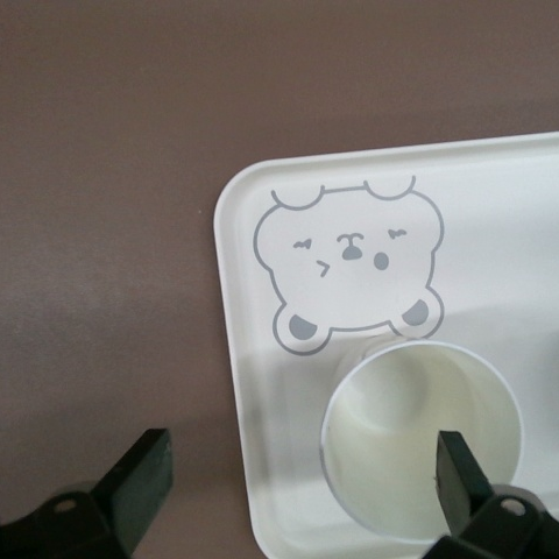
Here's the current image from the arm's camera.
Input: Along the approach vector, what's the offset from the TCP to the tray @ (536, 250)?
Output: Roughly 3.7 inches.
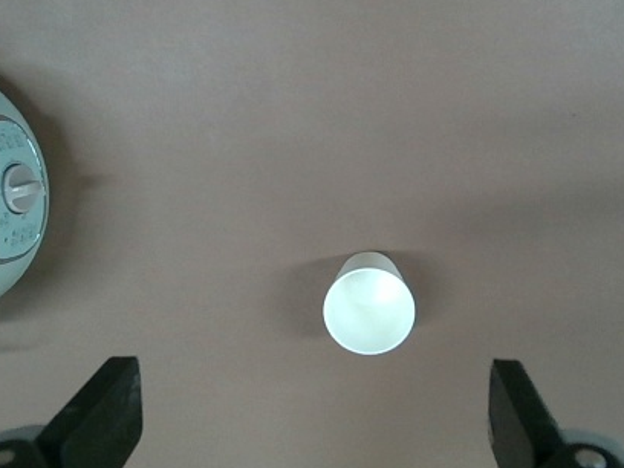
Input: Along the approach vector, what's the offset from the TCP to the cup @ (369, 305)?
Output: Roughly 12.8 inches.
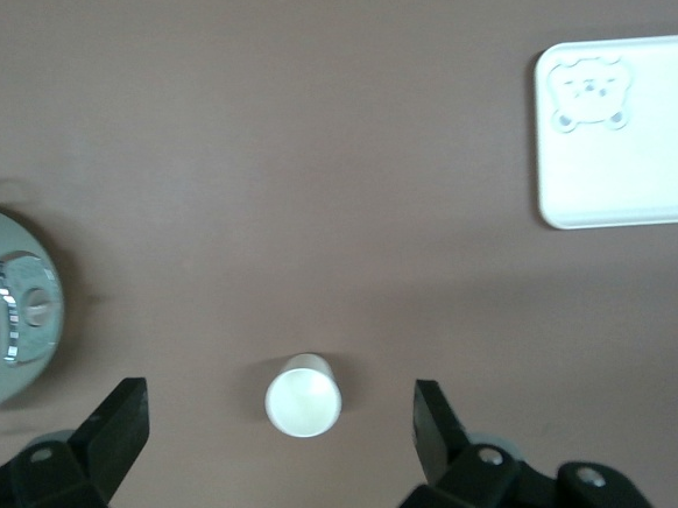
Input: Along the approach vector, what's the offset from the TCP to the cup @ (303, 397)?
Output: Roughly 12.0 inches.
